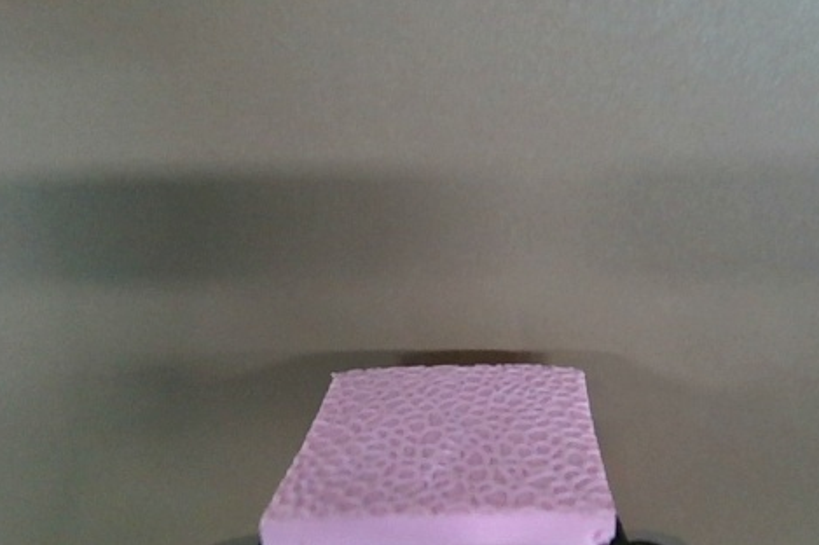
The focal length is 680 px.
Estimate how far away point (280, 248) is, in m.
0.186
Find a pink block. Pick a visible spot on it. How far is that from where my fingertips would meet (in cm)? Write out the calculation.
Where the fingertips would meet: at (455, 490), depth ~ 16.4 cm
Pink block: at (439, 524), depth ~ 10.8 cm
Forward = object depth - fingertip depth = 10.8 - 16.4 = -5.6 cm
Right of the fingertips ~ 0.1 cm
Down from the fingertips ~ -1.5 cm
Straight-line distance = sqrt(forward**2 + right**2 + down**2) = sqrt((-5.6)**2 + 0.1**2 + (-1.5)**2) = 5.8 cm
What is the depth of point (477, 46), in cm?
17.1
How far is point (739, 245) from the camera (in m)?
0.179
